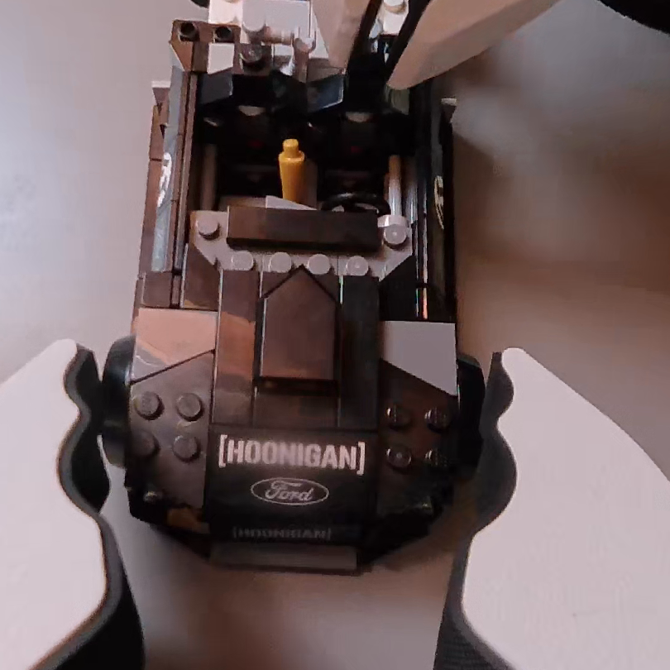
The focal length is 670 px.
1. Which would the camera see as farther away: the black lego car at (299,357) or pixel (537,614)?
That would be the black lego car at (299,357).
2. what is distance between the black lego car at (299,357) and pixel (197,183)
They're about 52mm apart.
3. Which has more distance from the camera: the yellow lever at (290,165) or pixel (48,480)?
The yellow lever at (290,165), I'd say.
